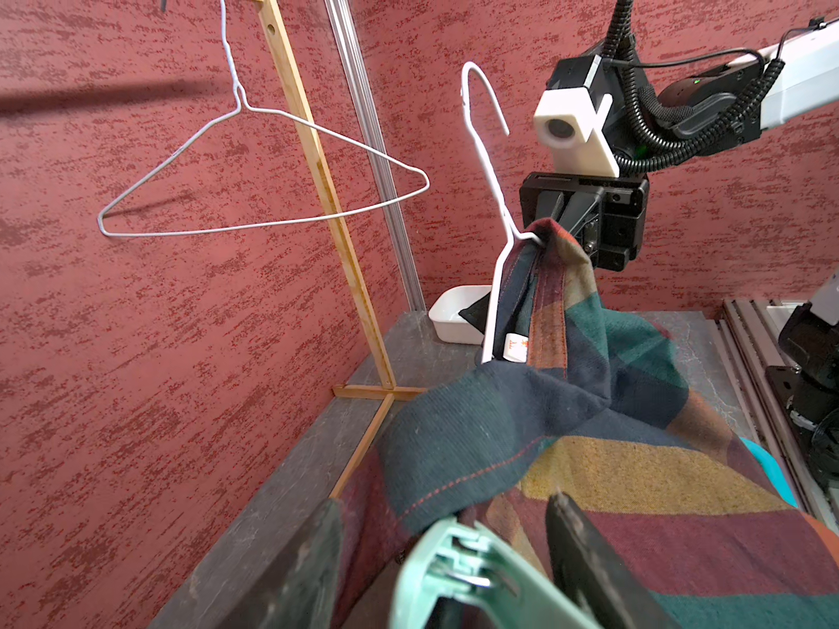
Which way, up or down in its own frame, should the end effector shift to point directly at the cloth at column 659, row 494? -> down
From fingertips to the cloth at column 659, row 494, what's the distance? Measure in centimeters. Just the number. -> 14.9
